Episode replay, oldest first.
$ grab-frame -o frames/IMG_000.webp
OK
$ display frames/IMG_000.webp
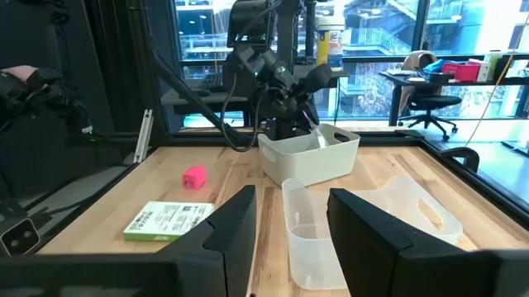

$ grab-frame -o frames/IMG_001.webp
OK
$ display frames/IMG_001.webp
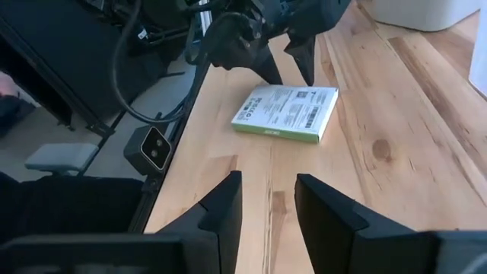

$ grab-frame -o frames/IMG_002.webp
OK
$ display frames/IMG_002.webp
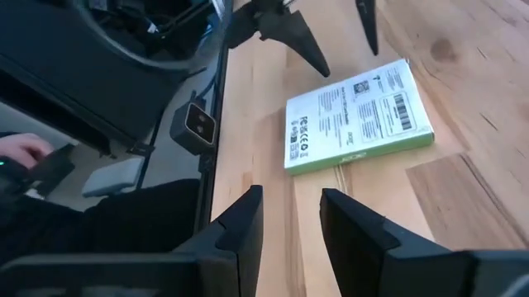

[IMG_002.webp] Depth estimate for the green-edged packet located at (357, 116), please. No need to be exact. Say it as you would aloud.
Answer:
twenty-three centimetres
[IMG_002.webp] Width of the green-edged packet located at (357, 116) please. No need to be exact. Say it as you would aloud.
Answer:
twelve centimetres
